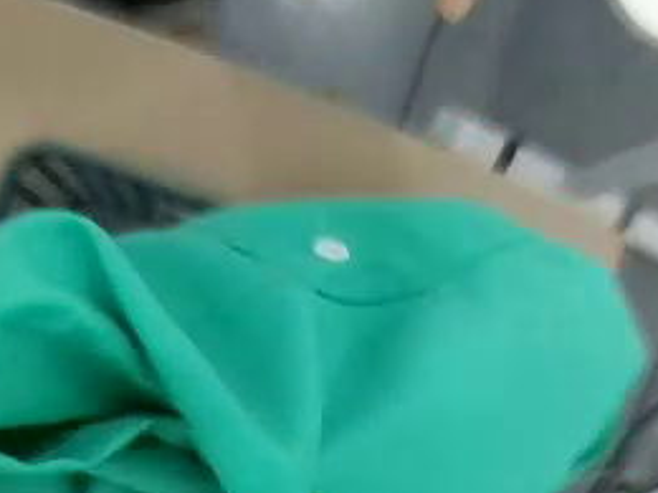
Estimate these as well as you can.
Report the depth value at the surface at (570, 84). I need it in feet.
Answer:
~5.0 ft
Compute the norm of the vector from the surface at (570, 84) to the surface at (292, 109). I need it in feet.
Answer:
~3.6 ft
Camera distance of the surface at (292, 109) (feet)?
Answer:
~1.8 ft
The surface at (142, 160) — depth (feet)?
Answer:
~1.8 ft
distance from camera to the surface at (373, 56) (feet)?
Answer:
~4.9 ft
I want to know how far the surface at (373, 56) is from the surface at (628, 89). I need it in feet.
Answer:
~1.5 ft
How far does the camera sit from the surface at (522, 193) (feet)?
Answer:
~1.9 ft
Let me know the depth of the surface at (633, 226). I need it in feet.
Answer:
~4.9 ft
